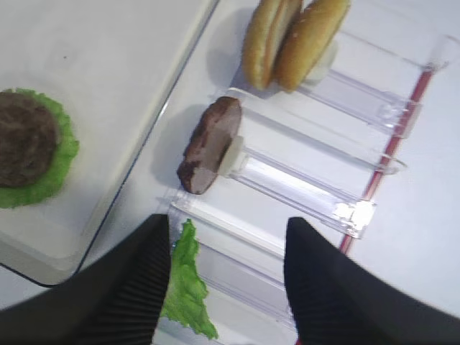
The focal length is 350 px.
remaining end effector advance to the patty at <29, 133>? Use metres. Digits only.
0.208
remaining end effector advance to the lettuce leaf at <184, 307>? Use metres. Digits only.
0.115
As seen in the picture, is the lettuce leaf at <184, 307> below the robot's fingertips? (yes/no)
Yes
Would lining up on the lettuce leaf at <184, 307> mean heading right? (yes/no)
No
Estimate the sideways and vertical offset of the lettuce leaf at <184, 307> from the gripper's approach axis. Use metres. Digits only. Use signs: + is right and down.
-0.037, 0.144
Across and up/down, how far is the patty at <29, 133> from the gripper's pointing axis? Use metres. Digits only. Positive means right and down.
-0.184, 0.027
